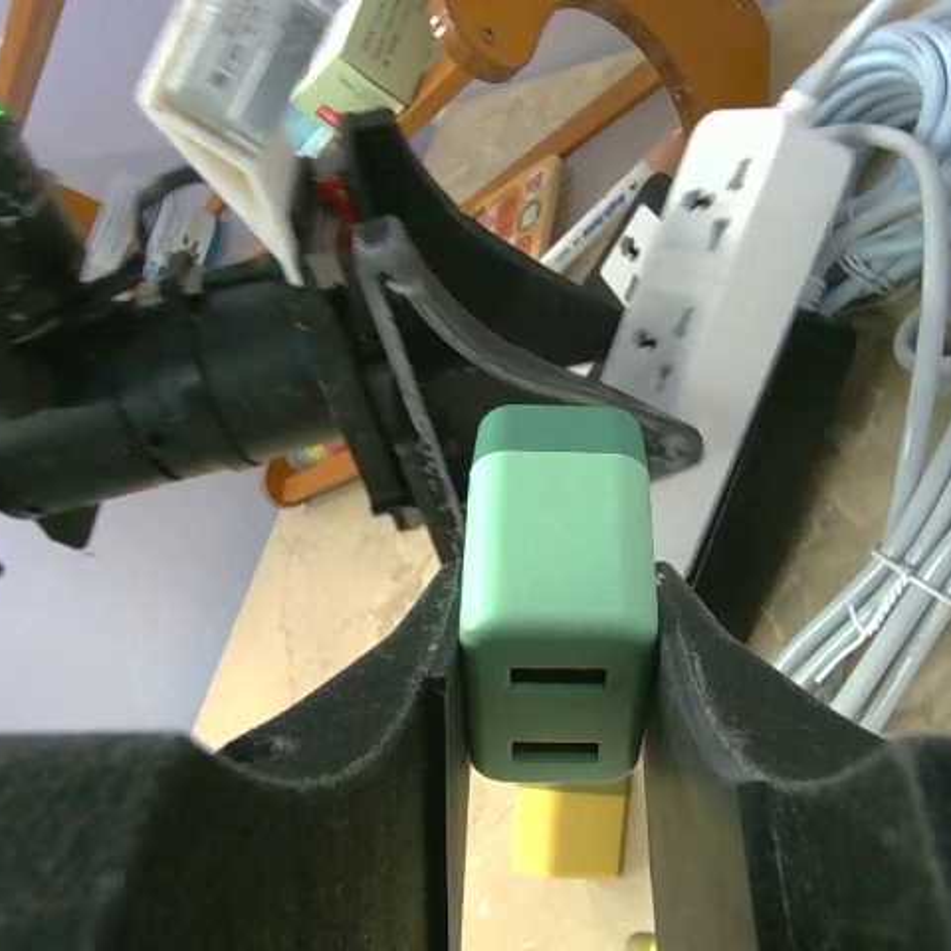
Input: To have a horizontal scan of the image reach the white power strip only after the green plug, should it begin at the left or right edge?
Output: left
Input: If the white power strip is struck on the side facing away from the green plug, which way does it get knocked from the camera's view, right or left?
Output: left
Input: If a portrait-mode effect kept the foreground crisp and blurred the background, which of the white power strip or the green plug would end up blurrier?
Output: the white power strip
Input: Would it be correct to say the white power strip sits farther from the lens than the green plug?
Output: yes
